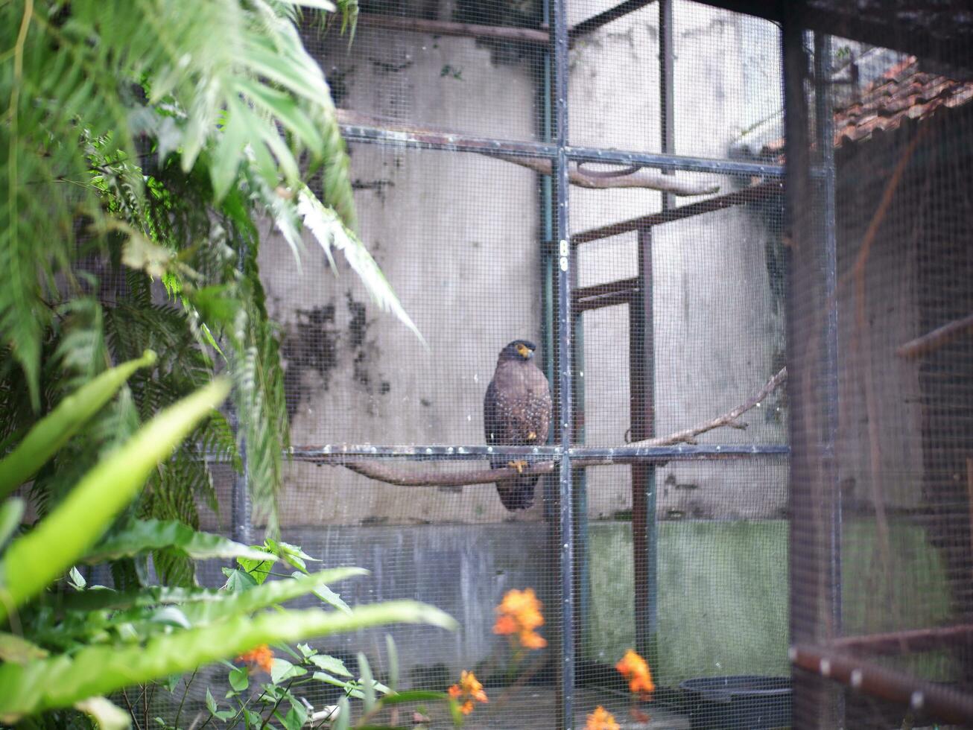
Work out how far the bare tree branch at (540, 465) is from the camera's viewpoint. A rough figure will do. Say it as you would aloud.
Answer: Four hundred sixty centimetres.
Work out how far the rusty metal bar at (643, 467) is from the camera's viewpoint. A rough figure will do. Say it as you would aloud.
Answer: Five hundred three centimetres.
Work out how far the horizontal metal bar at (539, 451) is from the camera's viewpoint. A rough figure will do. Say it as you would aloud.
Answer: Four hundred nineteen centimetres.
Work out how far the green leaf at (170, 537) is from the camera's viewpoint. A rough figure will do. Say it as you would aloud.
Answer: Two hundred thirty-one centimetres.
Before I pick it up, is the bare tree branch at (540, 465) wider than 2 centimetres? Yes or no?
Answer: Yes.
